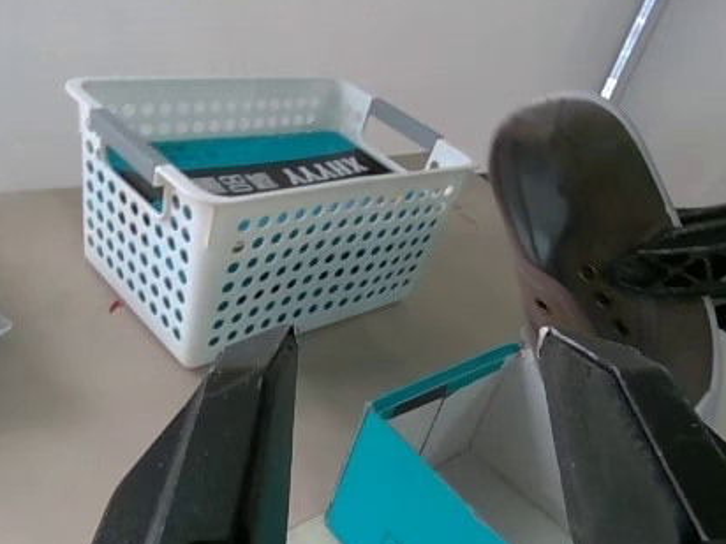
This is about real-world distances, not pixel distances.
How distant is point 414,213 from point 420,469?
23.4 cm

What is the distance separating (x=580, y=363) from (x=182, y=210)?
0.33m

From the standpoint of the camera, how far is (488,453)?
43.1 centimetres

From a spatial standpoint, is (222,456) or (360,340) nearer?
(222,456)

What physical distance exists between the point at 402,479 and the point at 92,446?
0.18m

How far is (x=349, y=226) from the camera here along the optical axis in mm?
453

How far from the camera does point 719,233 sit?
249 mm

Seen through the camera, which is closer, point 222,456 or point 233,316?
point 222,456

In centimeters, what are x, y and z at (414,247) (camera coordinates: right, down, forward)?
(3.9, -1.8, 53.2)

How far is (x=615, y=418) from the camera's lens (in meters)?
0.07

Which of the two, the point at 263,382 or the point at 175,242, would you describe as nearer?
the point at 263,382

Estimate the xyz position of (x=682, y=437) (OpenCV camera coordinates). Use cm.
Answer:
(3.2, 1.7, 6.8)

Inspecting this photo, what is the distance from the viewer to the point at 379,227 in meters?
0.48

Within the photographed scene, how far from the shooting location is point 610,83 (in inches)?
44.54

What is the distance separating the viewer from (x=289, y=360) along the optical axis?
0.09 m

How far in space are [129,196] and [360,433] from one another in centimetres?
21.7

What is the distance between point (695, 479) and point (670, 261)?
210mm

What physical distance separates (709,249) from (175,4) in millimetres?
527

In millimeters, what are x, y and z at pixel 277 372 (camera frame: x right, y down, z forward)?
(-10, 12, 81)

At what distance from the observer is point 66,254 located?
20.29 inches

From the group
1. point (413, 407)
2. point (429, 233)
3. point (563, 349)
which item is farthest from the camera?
point (429, 233)

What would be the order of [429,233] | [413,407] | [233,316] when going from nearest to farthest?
[413,407], [233,316], [429,233]

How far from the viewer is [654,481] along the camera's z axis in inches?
2.55
